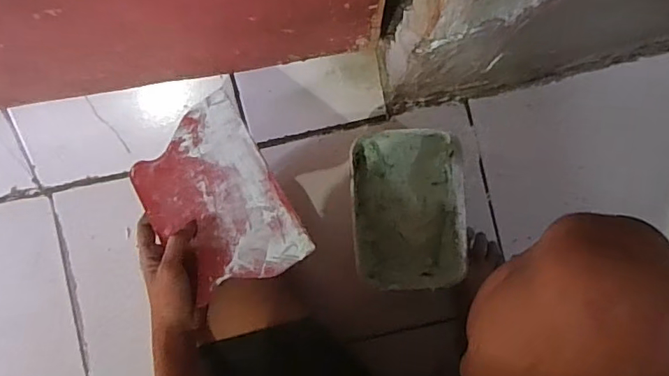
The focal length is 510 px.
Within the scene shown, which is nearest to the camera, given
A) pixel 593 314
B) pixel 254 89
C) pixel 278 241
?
pixel 593 314

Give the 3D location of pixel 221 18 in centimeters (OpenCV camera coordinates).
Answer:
(-10.4, -15.6, 46.8)

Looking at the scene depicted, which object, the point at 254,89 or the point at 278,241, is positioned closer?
the point at 278,241

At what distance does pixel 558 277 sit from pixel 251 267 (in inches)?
12.09

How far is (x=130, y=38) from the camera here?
0.477m

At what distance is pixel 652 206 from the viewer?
2.330ft

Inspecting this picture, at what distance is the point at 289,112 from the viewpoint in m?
0.702

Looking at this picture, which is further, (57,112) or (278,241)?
(57,112)

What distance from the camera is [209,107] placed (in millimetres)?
572

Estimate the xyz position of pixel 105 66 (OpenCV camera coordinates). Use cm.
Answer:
(-24.6, -13.1, 54.6)

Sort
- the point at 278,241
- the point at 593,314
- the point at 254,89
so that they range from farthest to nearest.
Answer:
1. the point at 254,89
2. the point at 278,241
3. the point at 593,314

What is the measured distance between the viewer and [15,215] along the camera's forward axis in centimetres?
72.7

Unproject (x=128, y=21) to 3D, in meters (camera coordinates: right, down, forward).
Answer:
(-0.181, -0.146, 0.447)

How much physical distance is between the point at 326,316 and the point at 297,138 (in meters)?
0.254

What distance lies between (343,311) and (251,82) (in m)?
0.342

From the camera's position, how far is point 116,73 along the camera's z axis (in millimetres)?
574

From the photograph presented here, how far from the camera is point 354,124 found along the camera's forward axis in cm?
71.8

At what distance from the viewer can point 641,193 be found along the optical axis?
711 millimetres

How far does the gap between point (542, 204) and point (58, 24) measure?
2.041 ft

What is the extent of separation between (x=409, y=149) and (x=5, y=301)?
24.48 inches

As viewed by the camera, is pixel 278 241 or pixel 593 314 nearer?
pixel 593 314

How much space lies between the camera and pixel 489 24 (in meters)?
0.428

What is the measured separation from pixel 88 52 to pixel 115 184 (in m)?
0.273
